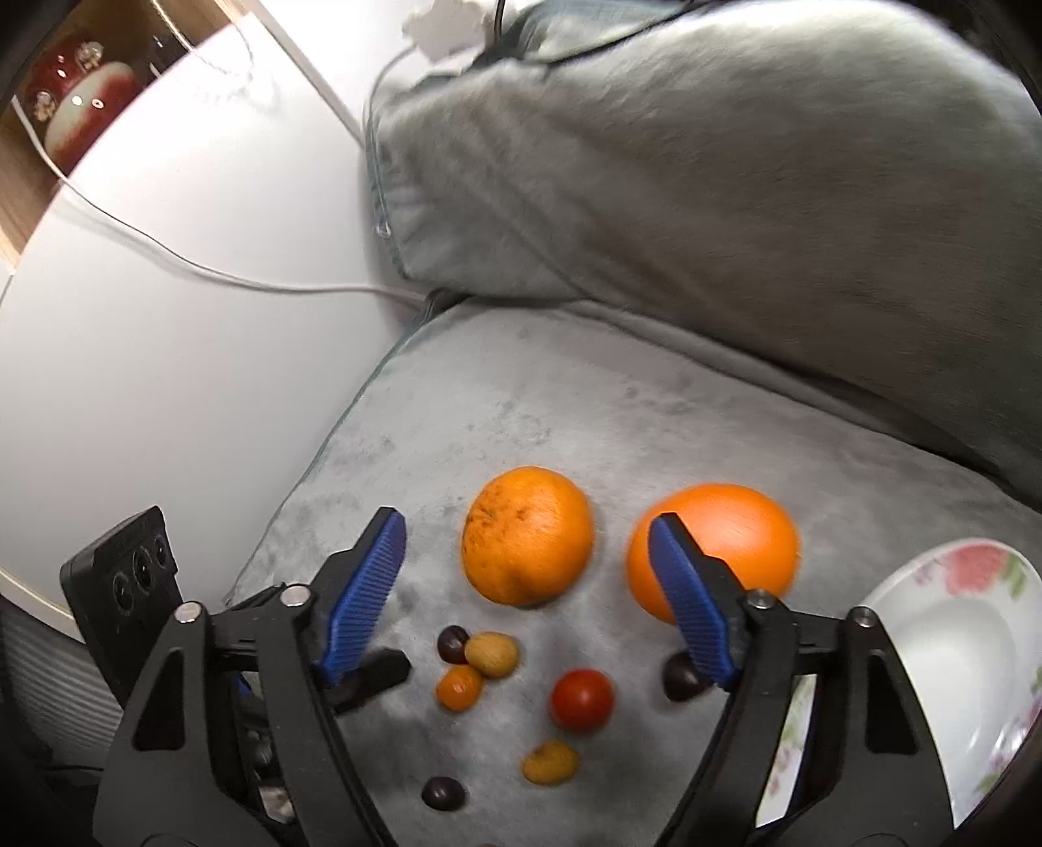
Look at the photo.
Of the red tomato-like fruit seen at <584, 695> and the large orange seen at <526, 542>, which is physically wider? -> the large orange
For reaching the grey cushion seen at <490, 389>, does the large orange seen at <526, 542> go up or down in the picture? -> up
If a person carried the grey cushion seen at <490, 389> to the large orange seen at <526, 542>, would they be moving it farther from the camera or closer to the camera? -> closer
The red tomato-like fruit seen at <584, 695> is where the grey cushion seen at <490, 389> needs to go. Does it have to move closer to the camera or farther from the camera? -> closer
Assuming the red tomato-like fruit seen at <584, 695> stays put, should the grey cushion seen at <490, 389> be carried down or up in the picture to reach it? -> down
